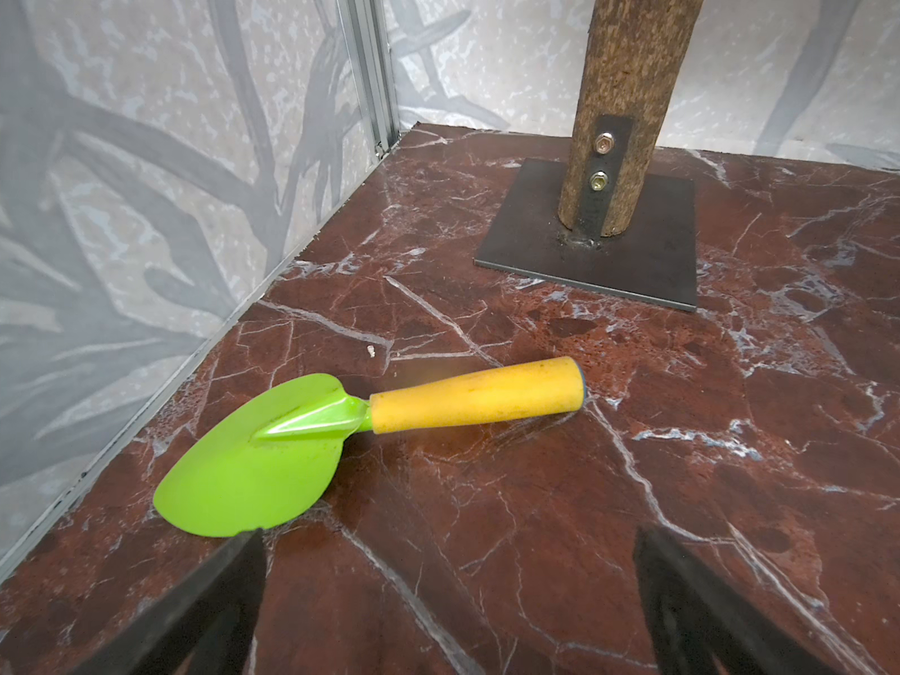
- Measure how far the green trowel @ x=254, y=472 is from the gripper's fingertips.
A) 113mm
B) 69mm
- A
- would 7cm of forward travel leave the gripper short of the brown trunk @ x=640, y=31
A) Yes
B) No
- A
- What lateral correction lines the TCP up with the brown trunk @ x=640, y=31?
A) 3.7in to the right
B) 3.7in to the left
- A
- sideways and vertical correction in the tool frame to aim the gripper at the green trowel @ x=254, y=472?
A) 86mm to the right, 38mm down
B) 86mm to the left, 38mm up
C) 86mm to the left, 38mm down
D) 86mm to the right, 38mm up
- C
